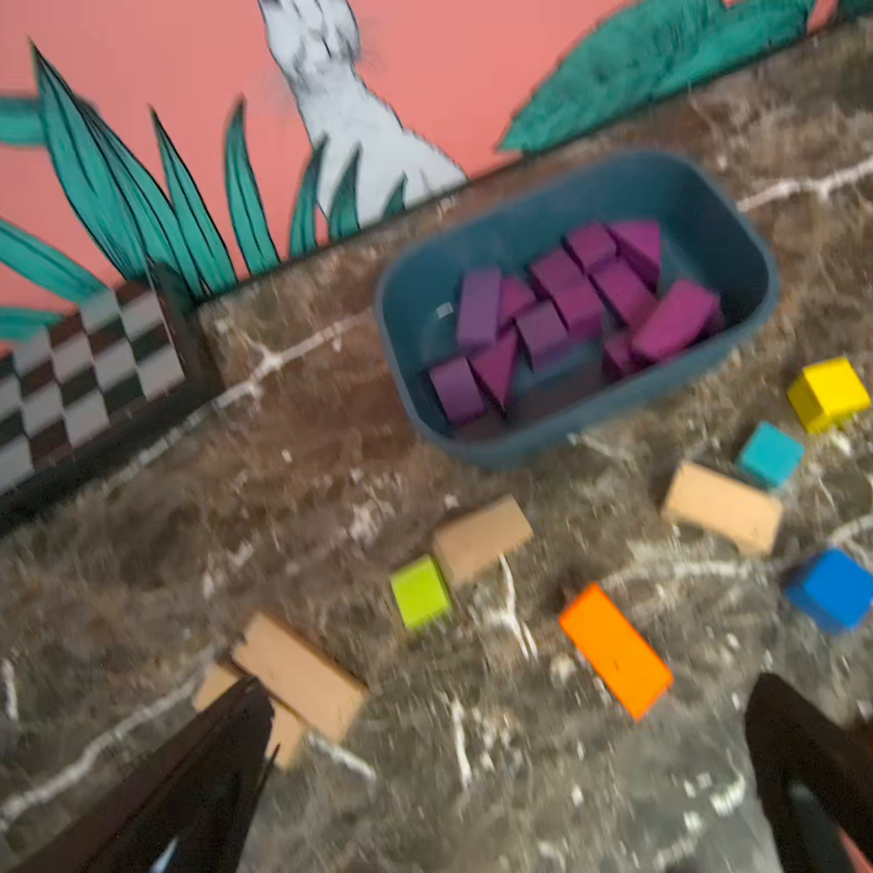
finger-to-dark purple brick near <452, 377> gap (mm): 267
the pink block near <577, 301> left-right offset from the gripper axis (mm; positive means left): -52
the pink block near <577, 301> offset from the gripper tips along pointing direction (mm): 287
